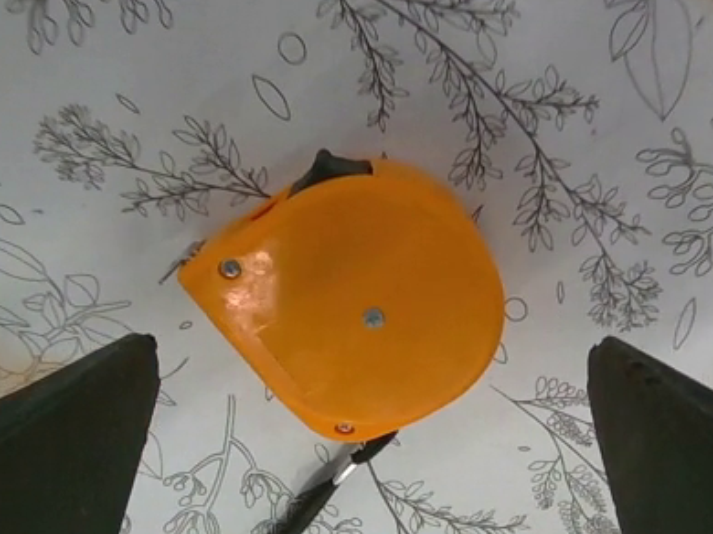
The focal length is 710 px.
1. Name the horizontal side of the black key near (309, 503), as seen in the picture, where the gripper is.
right
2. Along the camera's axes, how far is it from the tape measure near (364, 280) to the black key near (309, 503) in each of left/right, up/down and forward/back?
1.6 centimetres to the left; 6.0 centimetres down; 4.5 centimetres forward
